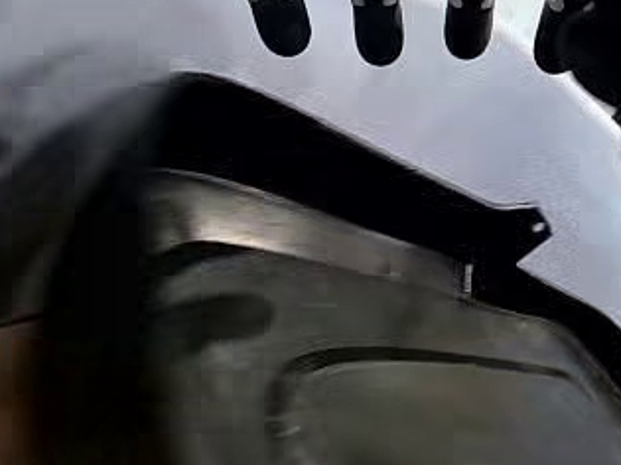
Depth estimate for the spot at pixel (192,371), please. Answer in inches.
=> 5.6 inches
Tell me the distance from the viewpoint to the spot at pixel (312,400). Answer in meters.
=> 0.149 meters
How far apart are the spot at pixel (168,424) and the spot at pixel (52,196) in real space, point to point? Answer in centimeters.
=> 8.4 centimeters
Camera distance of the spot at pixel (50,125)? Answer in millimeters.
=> 176 millimeters
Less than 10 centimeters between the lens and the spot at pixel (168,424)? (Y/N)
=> N
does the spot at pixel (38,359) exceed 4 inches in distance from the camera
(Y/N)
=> Y
